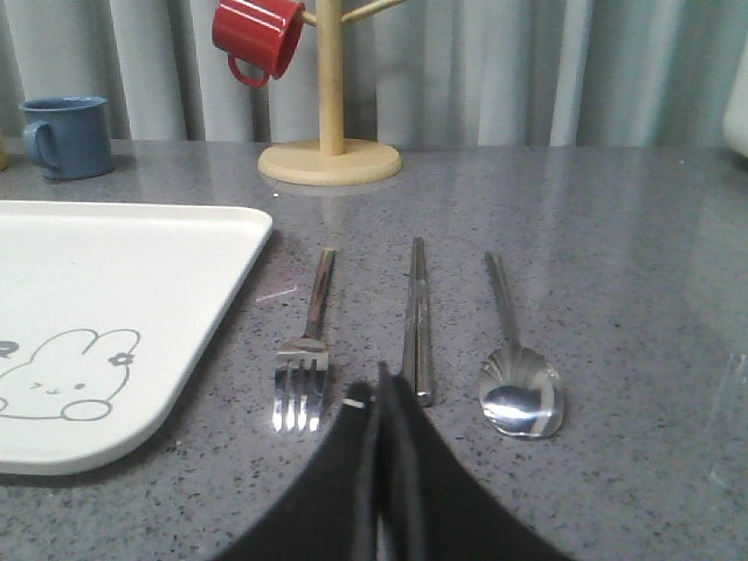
Prompt: Checking: how far is the tray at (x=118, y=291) from my camera right now?
A: 50.2 centimeters B: 23.6 centimeters C: 34.4 centimeters
Response: C

Prompt: Give the along-axis distance from the fingertip plane to the spoon handle at (x=494, y=263).
A: 15.8 centimeters B: 26.3 centimeters
Response: B

Prompt: Is the tray to the gripper's left or to its right?
A: left B: right
Response: A

Prompt: how much left or right till im lined up with the spoon handle at (x=494, y=263)
A: left by 7.8 centimeters B: right by 7.8 centimeters
Response: B

